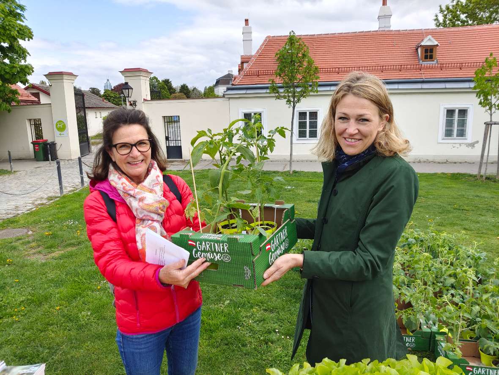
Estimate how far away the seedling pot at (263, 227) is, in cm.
198.1
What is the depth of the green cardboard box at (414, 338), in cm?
309.6
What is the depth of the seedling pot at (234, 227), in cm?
195.7
